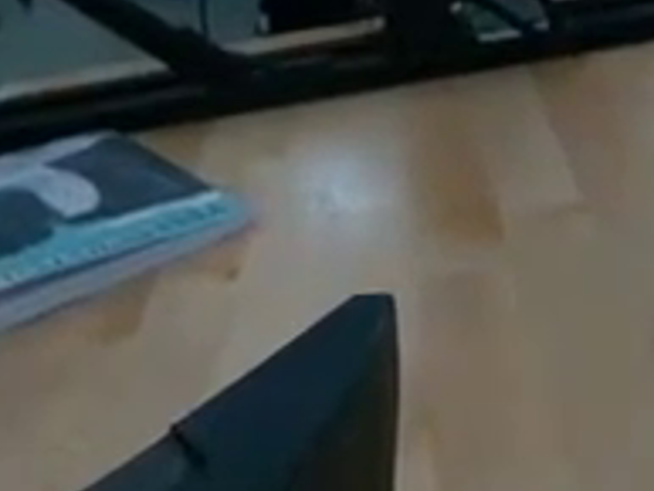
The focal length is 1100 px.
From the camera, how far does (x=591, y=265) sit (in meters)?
0.482

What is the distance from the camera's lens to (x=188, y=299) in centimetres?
53.6

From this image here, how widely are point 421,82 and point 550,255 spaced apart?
0.280 meters

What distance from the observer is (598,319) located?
44.2cm

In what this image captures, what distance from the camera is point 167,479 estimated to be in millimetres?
71

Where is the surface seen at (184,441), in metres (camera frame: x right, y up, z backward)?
(-0.009, -0.013, -0.076)

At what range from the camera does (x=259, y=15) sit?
1.179 metres

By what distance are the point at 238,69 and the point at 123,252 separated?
24.5 centimetres

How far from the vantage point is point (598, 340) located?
1.411 feet

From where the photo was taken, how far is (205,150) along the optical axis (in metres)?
0.718

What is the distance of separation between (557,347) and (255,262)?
18.0 centimetres

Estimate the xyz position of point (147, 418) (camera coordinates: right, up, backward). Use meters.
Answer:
(-0.068, -0.067, -0.454)

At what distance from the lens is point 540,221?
0.528 meters

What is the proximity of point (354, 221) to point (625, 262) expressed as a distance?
0.152 metres

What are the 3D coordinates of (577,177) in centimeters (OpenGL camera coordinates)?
(13.3, 3.6, -56.7)

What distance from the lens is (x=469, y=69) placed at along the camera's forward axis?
75.1 cm

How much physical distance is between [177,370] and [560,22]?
40.6 centimetres

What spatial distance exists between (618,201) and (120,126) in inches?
15.05

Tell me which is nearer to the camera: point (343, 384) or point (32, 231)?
point (343, 384)

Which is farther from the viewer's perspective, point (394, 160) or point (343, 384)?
point (394, 160)
